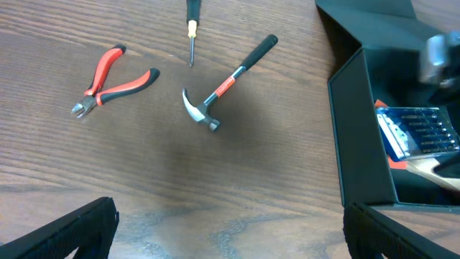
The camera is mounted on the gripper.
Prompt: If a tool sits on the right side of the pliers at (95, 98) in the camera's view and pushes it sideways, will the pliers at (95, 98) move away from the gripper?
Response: yes

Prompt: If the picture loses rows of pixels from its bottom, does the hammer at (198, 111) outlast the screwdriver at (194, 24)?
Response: no

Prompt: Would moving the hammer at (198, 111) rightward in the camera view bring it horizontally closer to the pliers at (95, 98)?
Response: no

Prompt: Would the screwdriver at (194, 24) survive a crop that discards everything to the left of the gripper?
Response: no

